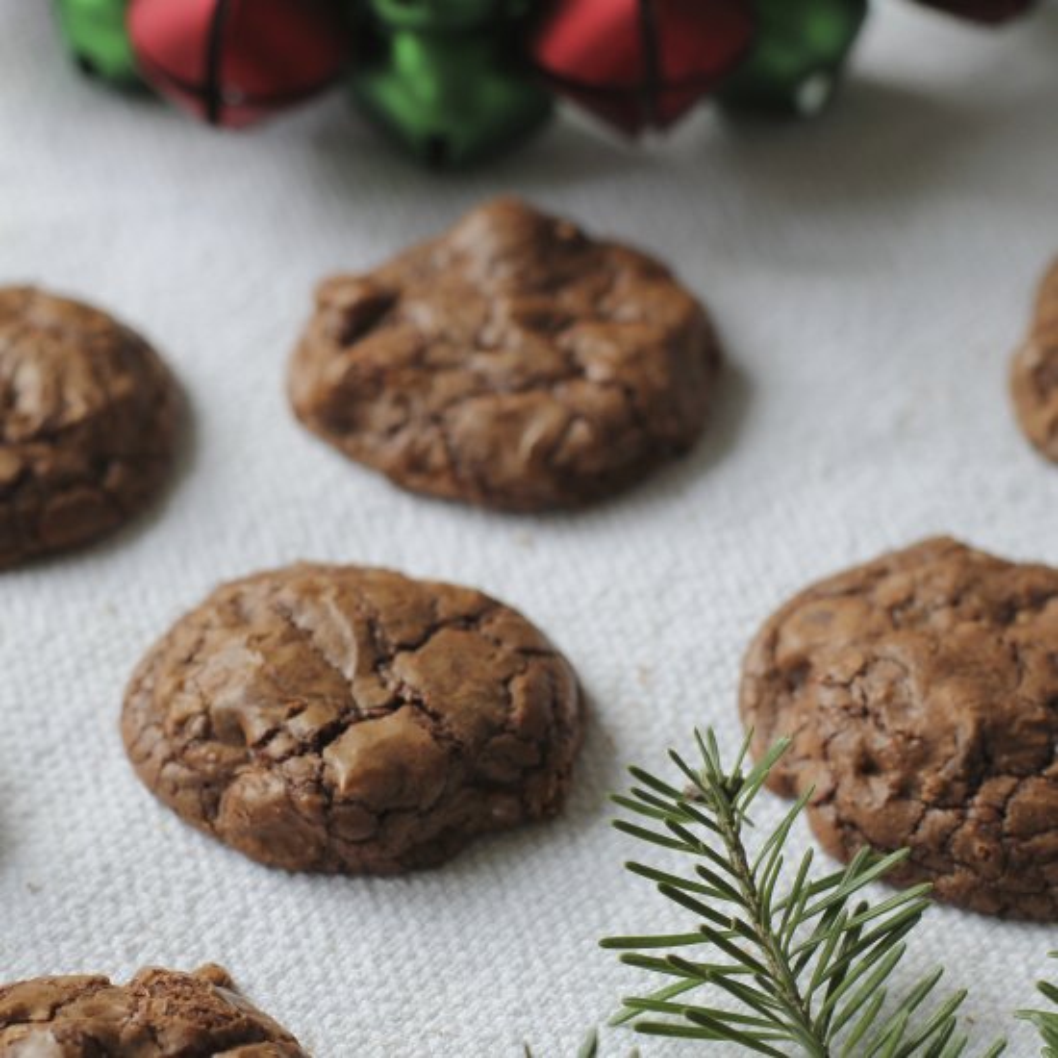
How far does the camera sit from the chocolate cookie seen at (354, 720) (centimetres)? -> 36 centimetres
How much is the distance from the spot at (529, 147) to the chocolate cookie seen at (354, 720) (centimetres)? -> 13 centimetres
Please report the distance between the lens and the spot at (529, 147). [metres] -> 0.46 metres
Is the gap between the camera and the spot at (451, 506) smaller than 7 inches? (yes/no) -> no
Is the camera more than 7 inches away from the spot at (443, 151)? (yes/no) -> yes
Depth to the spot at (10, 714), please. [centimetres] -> 38 centimetres
